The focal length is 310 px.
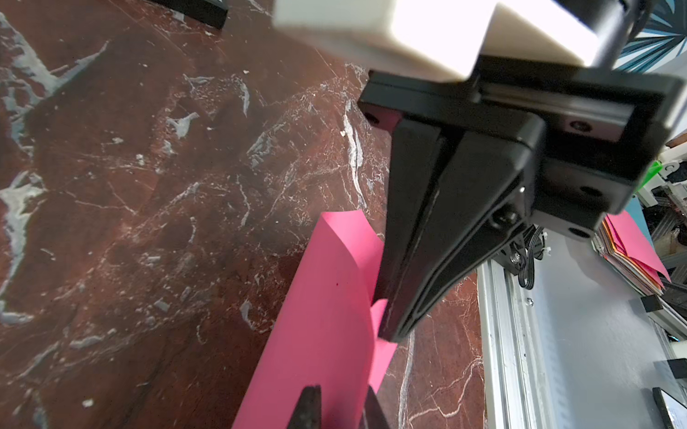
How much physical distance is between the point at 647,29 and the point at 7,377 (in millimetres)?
837

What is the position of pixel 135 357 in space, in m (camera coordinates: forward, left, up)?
(0.137, 0.095, -0.061)

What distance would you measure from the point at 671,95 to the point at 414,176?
6.9 centimetres

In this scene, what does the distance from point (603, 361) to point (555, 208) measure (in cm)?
43.6

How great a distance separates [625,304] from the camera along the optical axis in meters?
0.578

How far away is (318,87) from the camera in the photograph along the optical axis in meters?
0.318

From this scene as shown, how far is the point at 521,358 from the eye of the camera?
12.51 inches

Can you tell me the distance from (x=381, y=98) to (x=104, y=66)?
0.181 meters

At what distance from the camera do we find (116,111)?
0.598ft

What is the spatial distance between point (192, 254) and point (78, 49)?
13.8 centimetres

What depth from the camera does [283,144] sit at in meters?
0.253

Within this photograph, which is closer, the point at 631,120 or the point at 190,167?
the point at 631,120

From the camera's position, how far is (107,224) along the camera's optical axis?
15.4 centimetres

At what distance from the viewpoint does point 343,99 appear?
13.21 inches

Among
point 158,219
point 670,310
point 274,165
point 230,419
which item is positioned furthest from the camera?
point 670,310

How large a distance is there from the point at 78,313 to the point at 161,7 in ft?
0.725

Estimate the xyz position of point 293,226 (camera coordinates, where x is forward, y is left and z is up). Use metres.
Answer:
(0.223, 0.037, -0.008)

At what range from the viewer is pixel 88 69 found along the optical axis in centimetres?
18.4

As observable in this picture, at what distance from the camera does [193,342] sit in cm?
15.4

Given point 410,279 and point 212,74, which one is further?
point 212,74

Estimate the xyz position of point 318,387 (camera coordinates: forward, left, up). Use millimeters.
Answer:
(89, 8, -47)

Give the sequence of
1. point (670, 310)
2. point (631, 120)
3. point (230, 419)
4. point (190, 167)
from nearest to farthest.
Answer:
point (631, 120)
point (230, 419)
point (190, 167)
point (670, 310)

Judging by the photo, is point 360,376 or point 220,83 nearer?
point 360,376
